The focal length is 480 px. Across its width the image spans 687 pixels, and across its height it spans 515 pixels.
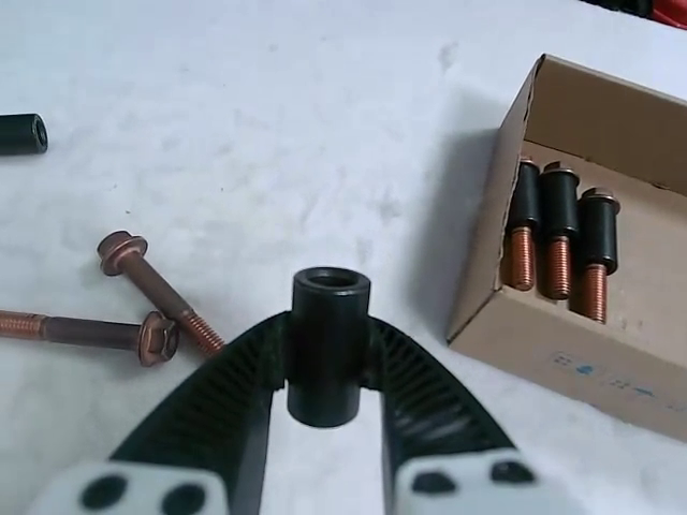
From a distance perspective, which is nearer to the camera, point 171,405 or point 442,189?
point 171,405

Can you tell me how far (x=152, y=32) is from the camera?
28.8 centimetres

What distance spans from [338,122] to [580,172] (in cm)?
13.5

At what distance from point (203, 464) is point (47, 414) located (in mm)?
124

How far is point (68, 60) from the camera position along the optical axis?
266 millimetres

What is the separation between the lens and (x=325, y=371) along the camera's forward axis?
4.75 inches

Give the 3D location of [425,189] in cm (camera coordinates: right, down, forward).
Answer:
(3.7, -3.5, 25.0)

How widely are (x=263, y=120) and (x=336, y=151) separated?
0.04 metres

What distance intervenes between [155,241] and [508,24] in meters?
0.28

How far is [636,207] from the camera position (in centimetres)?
25.8

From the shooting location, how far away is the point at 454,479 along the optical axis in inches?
3.01

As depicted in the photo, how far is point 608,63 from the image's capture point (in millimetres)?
332

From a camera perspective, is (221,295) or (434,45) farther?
(434,45)

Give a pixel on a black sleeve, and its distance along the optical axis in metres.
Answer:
(331, 295), 0.116 metres

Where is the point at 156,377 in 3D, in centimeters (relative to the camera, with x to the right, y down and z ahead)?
(-7.4, 4.5, 18.2)

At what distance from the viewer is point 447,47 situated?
1.042 feet

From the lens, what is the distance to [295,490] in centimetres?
16.8

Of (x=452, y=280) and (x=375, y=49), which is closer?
(x=452, y=280)
